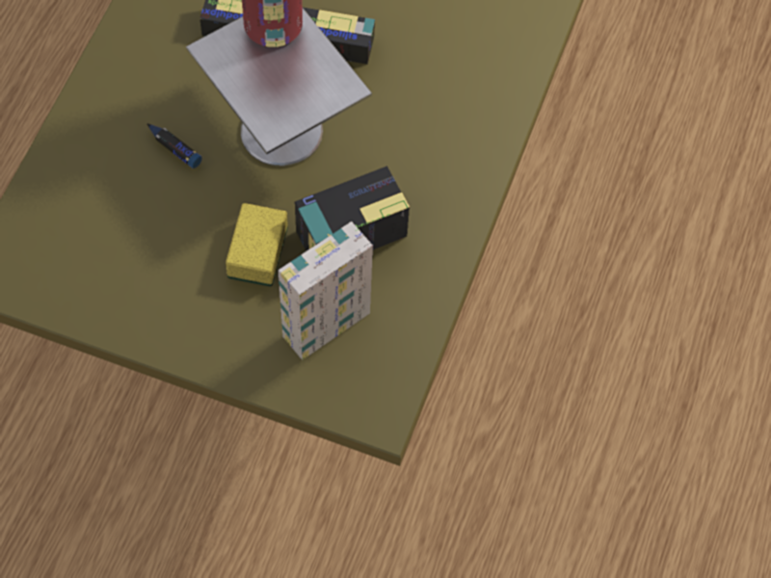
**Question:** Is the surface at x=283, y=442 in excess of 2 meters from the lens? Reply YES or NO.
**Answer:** YES

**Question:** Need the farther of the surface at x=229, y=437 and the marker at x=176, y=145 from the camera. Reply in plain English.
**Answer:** For the surface at x=229, y=437 versus the marker at x=176, y=145, the deeper object is the surface at x=229, y=437.

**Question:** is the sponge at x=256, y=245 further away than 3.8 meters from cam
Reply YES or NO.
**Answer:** NO

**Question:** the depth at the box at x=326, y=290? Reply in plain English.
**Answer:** The box at x=326, y=290 appears at a camera distance of 1.8 meters.

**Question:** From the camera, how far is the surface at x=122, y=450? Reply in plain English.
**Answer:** Looking through the camera, the surface at x=122, y=450 is about 2.8 meters away.

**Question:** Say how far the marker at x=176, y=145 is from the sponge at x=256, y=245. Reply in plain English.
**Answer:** Measured in 3D, the distance from the marker at x=176, y=145 to the sponge at x=256, y=245 is 0.2 meters.

